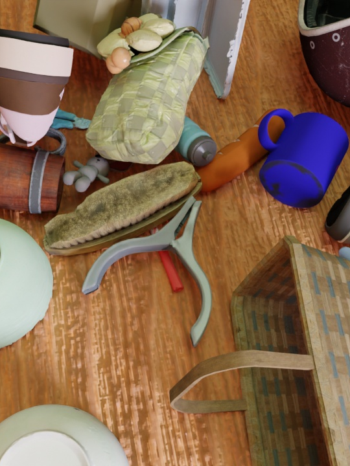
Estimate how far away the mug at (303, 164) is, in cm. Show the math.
Edges: (304, 112), (304, 208)
Actual span across the line of sight ~ 11.4 cm
Span in the image = 208 - 112 = 96 px
Focal length ~ 590 px
Depth = focal length * actual span / span in the image = 590 * 11.4 / 96 = 70.1 cm
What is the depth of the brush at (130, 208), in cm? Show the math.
Edges: (43, 243), (198, 177)
Actual span across the line of sight ~ 19.1 cm
Span in the image = sqrt((198 - 43)**2 + (243 - 177)**2) = 168 px
Depth = focal length * actual span / span in the image = 590 * 19.1 / 168 = 67.1 cm
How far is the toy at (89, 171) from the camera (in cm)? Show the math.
Edges: (62, 179), (109, 167)
Actual span across the line of sight ~ 5.7 cm
Span in the image = sqrt((109 - 62)**2 + (179 - 167)**2) = 49 px
Depth = focal length * actual span / span in the image = 590 * 5.7 / 49 = 68.6 cm
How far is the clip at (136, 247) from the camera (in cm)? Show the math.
Edges: (82, 292), (200, 201)
Actual span across the line of sight ~ 16.1 cm
Span in the image = sqrt((200 - 82)**2 + (292 - 201)**2) = 149 px
Depth = focal length * actual span / span in the image = 590 * 16.1 / 149 = 63.8 cm
